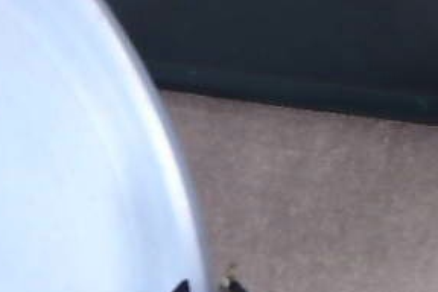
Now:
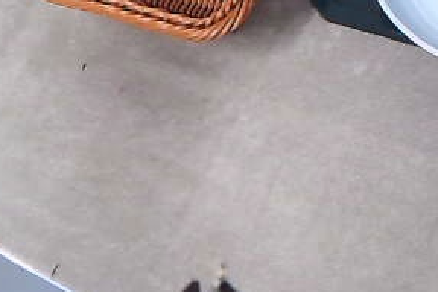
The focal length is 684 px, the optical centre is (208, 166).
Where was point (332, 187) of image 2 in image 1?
hidden
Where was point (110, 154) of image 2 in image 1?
out of view
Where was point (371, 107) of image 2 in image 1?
hidden
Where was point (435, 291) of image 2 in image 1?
out of view
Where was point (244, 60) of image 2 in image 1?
out of view
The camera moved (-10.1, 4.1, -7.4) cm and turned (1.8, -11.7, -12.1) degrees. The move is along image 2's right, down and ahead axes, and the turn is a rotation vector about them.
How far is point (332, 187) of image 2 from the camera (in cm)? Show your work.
Match in image 1: hidden, so can't triangulate
Depth by eye ≈ 42.5 cm
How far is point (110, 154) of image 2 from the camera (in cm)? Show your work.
Match in image 1: out of view, so can't triangulate
Depth by eye ≈ 49.7 cm
